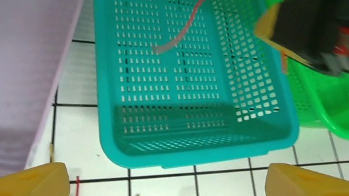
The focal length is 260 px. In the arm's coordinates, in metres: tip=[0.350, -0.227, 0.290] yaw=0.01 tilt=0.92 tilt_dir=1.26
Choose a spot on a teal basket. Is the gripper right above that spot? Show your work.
Teal basket: pixel (198, 148)
Where the gripper would land: (82, 185)
Gap right in the picture ≈ 0.111 m
Gap up in the picture ≈ 0.038 m
Picture right, in the arm's axes = (cos(yaw), sin(yaw)) = (cos(0.01), sin(0.01)) = (1.000, 0.010)
Picture up, in the arm's axes = (-sin(yaw), cos(yaw)) = (-0.010, 1.000)
Move = gap right × picture right + gap up × picture up = 0.111 × (1.000, 0.010) + 0.038 × (-0.010, 1.000) = (0.111, 0.039) m
Target = tip + move = (0.350, -0.227) + (0.111, 0.039) = (0.461, -0.188) m
Distance to move = √(0.111² + 0.039²) = 0.118 m
Lined up (within 0.02 m)? 0.118 ≥ 0.02, so no
